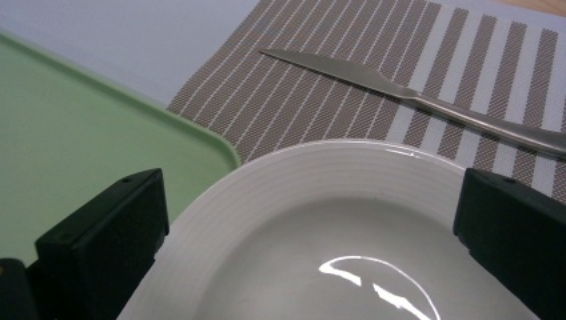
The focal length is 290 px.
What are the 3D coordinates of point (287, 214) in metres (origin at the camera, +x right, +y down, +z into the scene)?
(0.003, 0.029, 0.156)

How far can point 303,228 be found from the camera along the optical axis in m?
0.161

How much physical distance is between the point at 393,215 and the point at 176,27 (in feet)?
0.800

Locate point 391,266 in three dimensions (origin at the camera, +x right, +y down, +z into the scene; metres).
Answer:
(0.059, 0.058, 0.157)

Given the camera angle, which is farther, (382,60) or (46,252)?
(382,60)

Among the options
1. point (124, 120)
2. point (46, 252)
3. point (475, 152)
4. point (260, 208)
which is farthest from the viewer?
point (124, 120)

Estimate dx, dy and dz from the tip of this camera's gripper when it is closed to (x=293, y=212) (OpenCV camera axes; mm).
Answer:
(-3, 22, 45)

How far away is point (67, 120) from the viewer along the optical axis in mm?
222

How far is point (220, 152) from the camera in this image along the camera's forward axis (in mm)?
202

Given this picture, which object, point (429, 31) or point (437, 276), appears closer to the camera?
point (437, 276)

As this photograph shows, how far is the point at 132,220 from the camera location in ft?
0.233

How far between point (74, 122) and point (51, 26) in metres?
0.126

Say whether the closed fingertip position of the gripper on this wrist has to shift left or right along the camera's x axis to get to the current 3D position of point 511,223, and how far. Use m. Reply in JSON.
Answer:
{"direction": "right", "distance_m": 0.048}

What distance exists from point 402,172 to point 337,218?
0.044 meters

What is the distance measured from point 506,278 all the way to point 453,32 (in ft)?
0.769

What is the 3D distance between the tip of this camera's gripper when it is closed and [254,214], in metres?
0.050

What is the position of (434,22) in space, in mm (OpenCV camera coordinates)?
(132, -119, 250)

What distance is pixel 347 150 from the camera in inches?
6.35

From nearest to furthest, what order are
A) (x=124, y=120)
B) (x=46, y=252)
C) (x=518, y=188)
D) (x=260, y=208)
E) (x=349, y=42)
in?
(x=46, y=252) < (x=518, y=188) < (x=260, y=208) < (x=124, y=120) < (x=349, y=42)

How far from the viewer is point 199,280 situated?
0.136m

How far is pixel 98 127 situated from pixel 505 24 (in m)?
0.340

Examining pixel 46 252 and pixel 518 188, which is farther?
pixel 518 188

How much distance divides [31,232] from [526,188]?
252 mm

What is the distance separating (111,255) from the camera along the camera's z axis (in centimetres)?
6.3

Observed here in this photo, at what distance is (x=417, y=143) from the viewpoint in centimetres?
19.5

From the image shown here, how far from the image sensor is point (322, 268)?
6.20 inches

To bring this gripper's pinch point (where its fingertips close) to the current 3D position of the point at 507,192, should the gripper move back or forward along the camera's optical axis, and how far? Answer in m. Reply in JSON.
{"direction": "back", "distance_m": 0.039}
